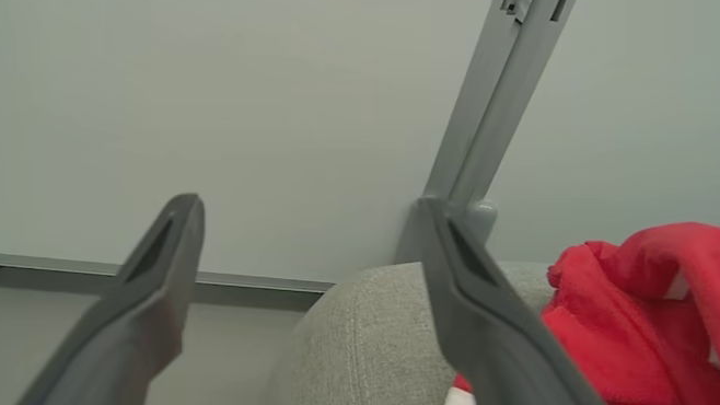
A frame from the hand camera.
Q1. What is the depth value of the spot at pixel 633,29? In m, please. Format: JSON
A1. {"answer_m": 0.574}

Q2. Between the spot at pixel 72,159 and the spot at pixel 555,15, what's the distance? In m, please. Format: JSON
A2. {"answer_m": 0.533}

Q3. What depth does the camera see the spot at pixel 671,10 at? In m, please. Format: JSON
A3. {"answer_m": 0.568}

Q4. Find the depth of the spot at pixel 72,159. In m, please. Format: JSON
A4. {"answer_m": 0.557}

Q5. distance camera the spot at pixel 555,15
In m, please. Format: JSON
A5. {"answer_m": 0.555}

